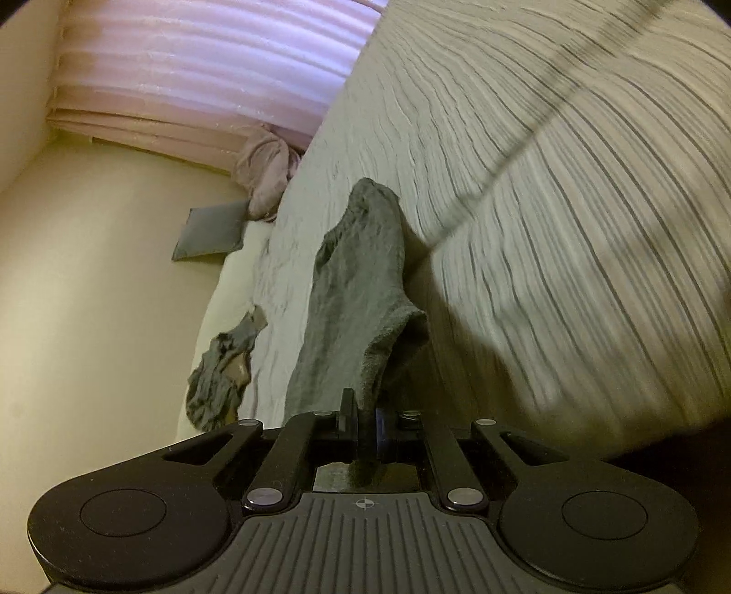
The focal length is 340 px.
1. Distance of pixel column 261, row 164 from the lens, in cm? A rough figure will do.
It's 193 centimetres away.
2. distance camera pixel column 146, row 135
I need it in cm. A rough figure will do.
Maybe 179 centimetres.
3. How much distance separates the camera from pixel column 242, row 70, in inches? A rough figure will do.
Approximately 61 inches.
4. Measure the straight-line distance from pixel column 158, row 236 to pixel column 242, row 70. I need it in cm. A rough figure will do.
Roughly 112 centimetres.
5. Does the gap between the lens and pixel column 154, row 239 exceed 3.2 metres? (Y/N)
N.
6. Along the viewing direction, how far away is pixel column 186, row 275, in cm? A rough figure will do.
Roughly 171 centimetres.
